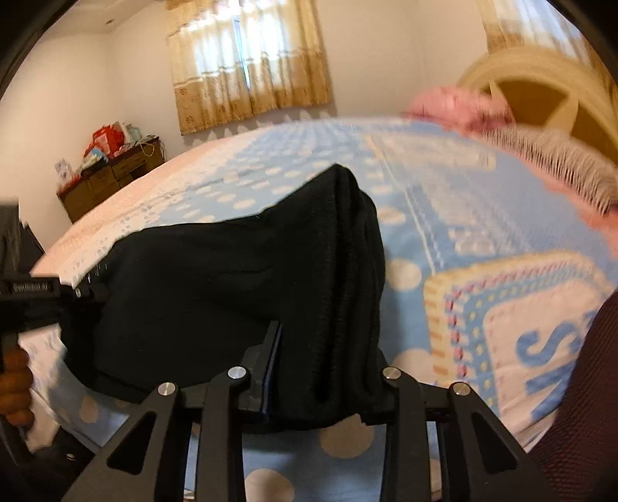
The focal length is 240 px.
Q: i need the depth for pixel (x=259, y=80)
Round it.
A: Approx. 1.68 m.
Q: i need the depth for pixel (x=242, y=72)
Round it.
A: Approx. 1.62 m.
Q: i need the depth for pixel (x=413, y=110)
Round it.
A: Approx. 1.07 m.
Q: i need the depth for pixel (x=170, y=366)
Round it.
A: Approx. 0.12 m.
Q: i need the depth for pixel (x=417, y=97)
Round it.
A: Approx. 1.03 m.
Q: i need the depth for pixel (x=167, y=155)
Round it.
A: Approx. 2.15 m.
